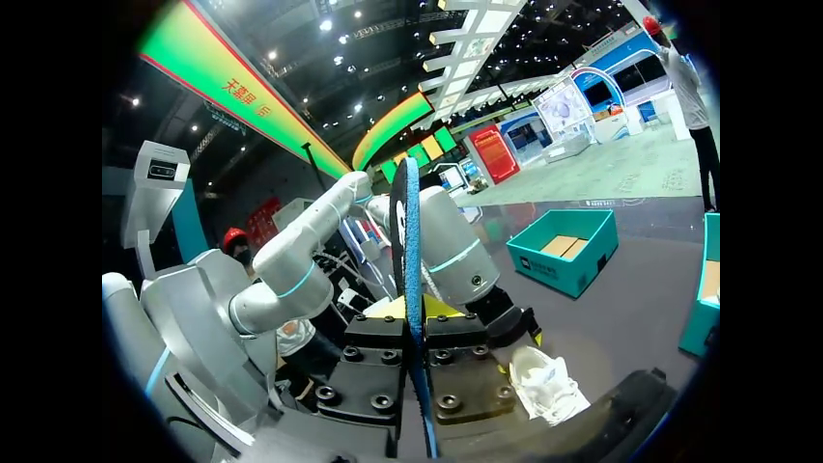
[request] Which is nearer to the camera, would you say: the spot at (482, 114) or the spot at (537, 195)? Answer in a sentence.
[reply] The nearer one is the spot at (537, 195).
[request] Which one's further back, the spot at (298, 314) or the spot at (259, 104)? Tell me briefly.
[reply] the spot at (259, 104)
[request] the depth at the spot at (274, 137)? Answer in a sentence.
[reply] Its depth is about 4.81 m.
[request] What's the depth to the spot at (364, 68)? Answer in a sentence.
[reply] The depth is 4.79 m.
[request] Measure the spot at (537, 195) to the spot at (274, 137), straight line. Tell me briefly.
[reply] Best guess: 7.28 m.
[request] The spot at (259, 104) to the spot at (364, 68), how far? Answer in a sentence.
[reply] It's about 3.24 m.
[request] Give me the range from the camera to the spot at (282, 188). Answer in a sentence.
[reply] The camera is 6.27 m from the spot at (282, 188).
